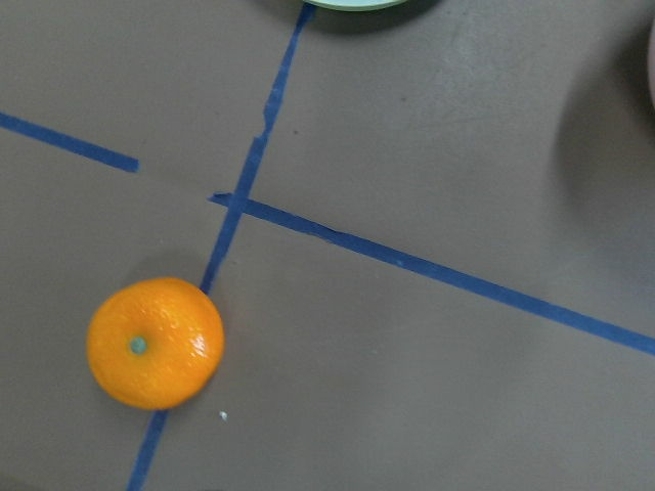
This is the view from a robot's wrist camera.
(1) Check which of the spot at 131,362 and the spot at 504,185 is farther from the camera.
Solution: the spot at 504,185
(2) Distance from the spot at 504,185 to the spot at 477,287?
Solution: approx. 7.0 cm
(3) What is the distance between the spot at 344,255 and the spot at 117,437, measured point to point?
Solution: approx. 18.9 cm
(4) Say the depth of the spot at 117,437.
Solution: approx. 30.7 cm
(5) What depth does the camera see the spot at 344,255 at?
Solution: approx. 31.1 cm
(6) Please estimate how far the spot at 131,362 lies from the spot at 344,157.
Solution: approx. 17.9 cm
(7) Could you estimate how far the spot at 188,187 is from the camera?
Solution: approx. 31.7 cm
